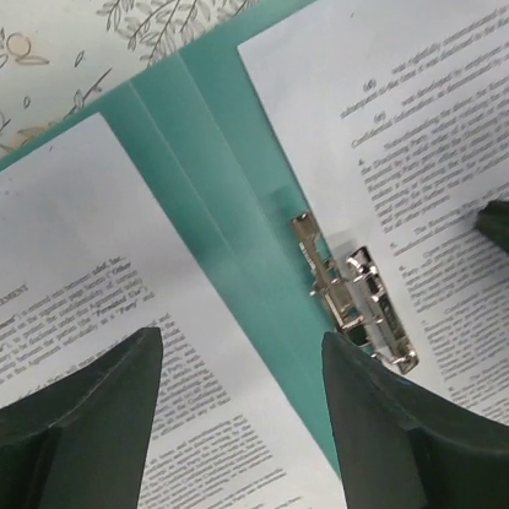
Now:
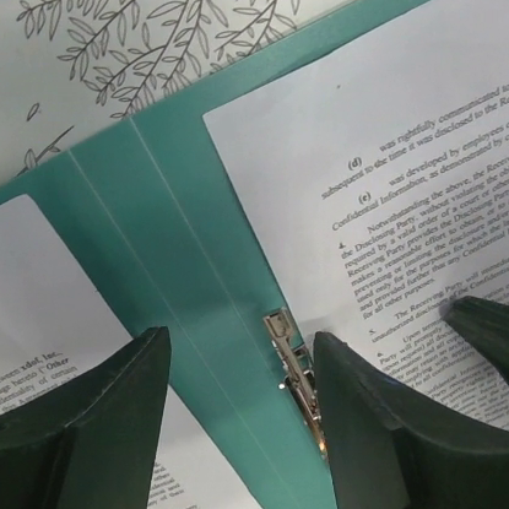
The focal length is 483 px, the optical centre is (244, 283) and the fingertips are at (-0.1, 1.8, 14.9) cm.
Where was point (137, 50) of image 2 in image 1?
[158, 2]
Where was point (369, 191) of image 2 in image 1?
[384, 111]
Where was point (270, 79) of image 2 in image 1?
[292, 11]
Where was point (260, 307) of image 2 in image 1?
[288, 211]
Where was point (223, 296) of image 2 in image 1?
[255, 206]
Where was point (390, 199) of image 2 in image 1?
[403, 118]
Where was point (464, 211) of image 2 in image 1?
[472, 129]
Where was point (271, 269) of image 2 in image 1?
[298, 180]
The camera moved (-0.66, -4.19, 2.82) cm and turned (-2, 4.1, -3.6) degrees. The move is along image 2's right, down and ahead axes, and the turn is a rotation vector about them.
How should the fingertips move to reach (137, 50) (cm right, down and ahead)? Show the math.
Match in image 1: (158, 2)
Lens distortion: small
Corrected for the turn = (158, 2) rotated by (2, -4.1, 3.6) degrees = (139, -32)
Disparity in y = -32 - 50 = -82 px
Pixels from centre = -32 - 283 = -315 px
Depth = (focal length * move down - pixels from centre * move ahead) / disparity = (483 * (-4.19) - (-315) * 2.82) / (-82) = (-2023.77 - (-888.3)) / (-82) = -1135.47 / (-82) = 13.8 cm
Right of the camera = (x - centre x) * depth / focal length = (137 - 244) * 13.8 / 483 = -3.1 cm
Down from the camera = (y - centre y) * depth / focal length = (50 - 283) * 13.8 / 483 = -6.7 cm
From the fingertips = (right, down, depth) - fingertips = (-3.1, -6.7, 13.8) - (-0.1, 1.8, 14.9) = (-3.0, -8.5, -1.1) cm
If I closed now, would that point be between the fingertips? no
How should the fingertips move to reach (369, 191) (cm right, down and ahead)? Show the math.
Match in image 1: (384, 111)
Lens distortion: small
Corrected for the turn = (384, 111) rotated by (2, -4.1, 3.6) degrees = (360, 103)
Disparity in y = 103 - 191 = -88 px
Pixels from centre = 103 - 283 = -180 px
Depth = (focal length * move down - pixels from centre * move ahead) / disparity = (483 * (-4.19) - (-180) * 2.82) / (-88) = (-2023.77 - (-507.6)) / (-88) = -1516.17 / (-88) = 17.2 cm
Right of the camera = (x - centre x) * depth / focal length = (369 - 244) * 17.2 / 483 = 4.5 cm
Down from the camera = (y - centre y) * depth / focal length = (191 - 283) * 17.2 / 483 = -3.3 cm
From the fingertips = (right, down, depth) - fingertips = (4.5, -3.3, 17.2) - (-0.1, 1.8, 14.9) = (4.6, -5.1, 2.3) cm
If I closed now, would that point be between the fingertips? no
